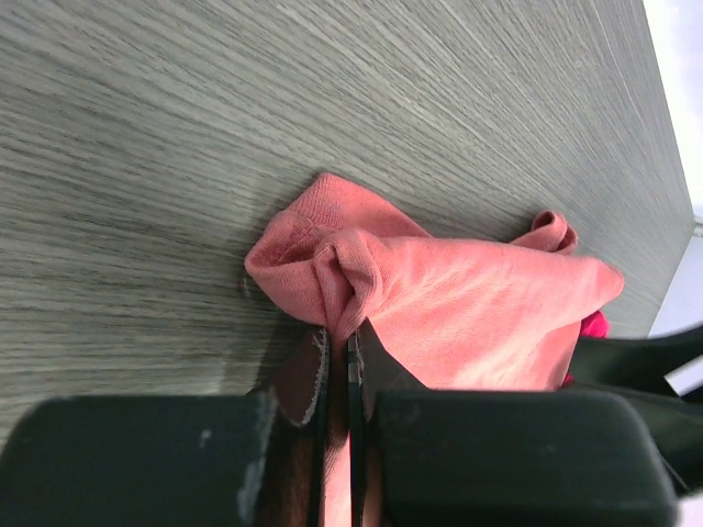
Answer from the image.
> Can you tell me which is farther away, the spot at pixel (454, 153) or the spot at pixel (659, 449)?
The spot at pixel (659, 449).
> Work out how far the spot at pixel (342, 291) is from the spot at pixel (454, 153). Report lengths in millimetres.
92 mm.
> What's the front-to-back distance from the spot at pixel (41, 40) to the spot at pixel (498, 270), relative to the camera, in millimetres?
110 mm.
> Check whether the distance from the camera to the spot at pixel (342, 291) exceeds 300 mm. Reply YES or NO.
NO.
> How far is the spot at pixel (498, 270) away from the spot at pixel (312, 170), in millimetres?
101 mm.
> How far from the camera would you say the spot at pixel (312, 170) is, in millimetres?
136 mm.
> Need depth of the spot at pixel (576, 206) from the camera. Report lengths in millimetres.
303 mm.
